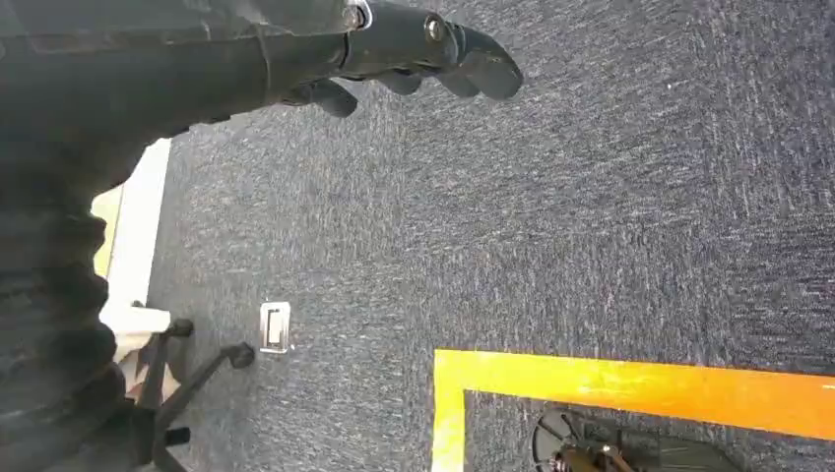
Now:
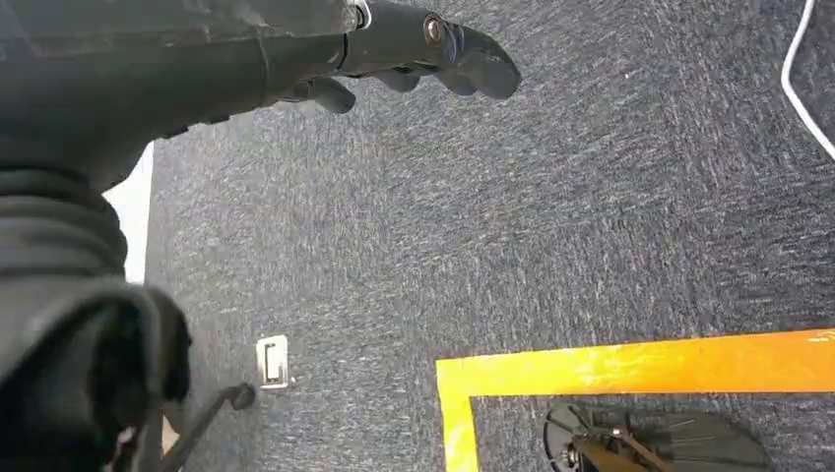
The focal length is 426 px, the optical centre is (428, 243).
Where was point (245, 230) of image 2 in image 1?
[260, 193]
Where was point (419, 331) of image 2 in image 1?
[422, 318]
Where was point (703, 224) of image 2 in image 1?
[726, 252]
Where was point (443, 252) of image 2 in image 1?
[455, 243]
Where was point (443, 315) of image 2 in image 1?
[448, 305]
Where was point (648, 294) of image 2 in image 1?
[658, 315]
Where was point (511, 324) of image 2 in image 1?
[515, 325]
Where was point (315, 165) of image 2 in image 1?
[336, 137]
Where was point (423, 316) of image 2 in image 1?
[428, 303]
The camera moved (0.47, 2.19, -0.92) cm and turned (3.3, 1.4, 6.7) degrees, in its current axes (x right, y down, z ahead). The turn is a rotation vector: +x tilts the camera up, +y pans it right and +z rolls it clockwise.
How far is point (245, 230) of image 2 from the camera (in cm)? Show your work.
In image 1: (260, 193)
Lens distortion: small
Corrected for the turn = (260, 193) rotated by (-3.3, -1.4, -6.7) degrees = (245, 238)
Shift in y = 238 - 230 = 8 px, too small to triangulate
Depth ≈ 114.1 cm
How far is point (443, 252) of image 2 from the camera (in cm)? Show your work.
In image 1: (455, 243)
Lens distortion: small
Corrected for the turn = (455, 243) rotated by (-3.3, -1.4, -6.7) degrees = (446, 265)
Shift in y = 265 - 252 = 13 px
Pixels from centre = 265 - 243 = 22 px
Depth = (focal length · move down - pixels from centre · move ahead) / shift = (426 · 2.19 - 22 · (-0.92)) / 13 = (932.94 - (-20.24)) / 13 = 953.18 / 13 = 73.3 cm
